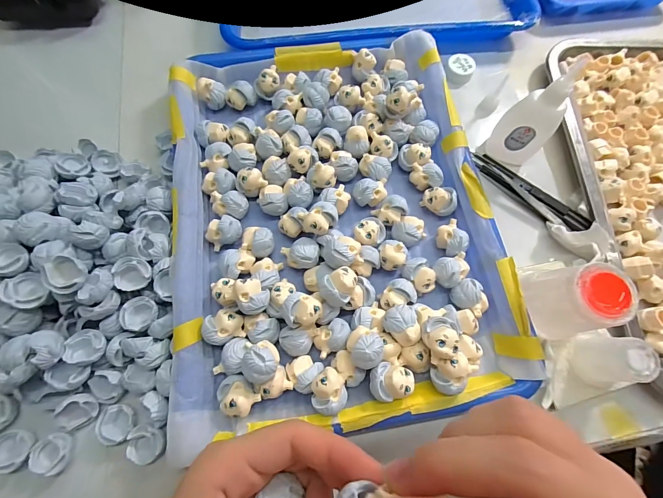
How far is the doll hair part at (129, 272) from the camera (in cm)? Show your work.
Edge pixels: (111, 274), (152, 274)
True span across the line of sight ≈ 2.9 cm
Apparent span = 152 - 111 = 41 px
Focal length ≈ 320 px
Depth = focal length * true span / apparent span = 320 * 2.9 / 41 = 22.6 cm
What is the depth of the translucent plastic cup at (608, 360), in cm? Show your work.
Edge pixels: (567, 358), (660, 366)
True span across the line of sight ≈ 6.7 cm
Apparent span = sqrt((660 - 567)^2 + (366 - 358)^2) = 93 px
Depth = focal length * true span / apparent span = 320 * 6.7 / 93 = 23.1 cm
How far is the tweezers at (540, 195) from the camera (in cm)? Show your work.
Edge pixels: (471, 156), (588, 229)
True span across the line of sight ≈ 12.6 cm
Apparent span = sqrt((588 - 471)^2 + (229 - 156)^2) = 138 px
Depth = focal length * true span / apparent span = 320 * 12.6 / 138 = 29.2 cm
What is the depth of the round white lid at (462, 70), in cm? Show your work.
Edge pixels: (459, 53), (459, 86)
True span across the line of sight ≈ 3.5 cm
Apparent span = 86 - 53 = 33 px
Depth = focal length * true span / apparent span = 320 * 3.5 / 33 = 33.9 cm
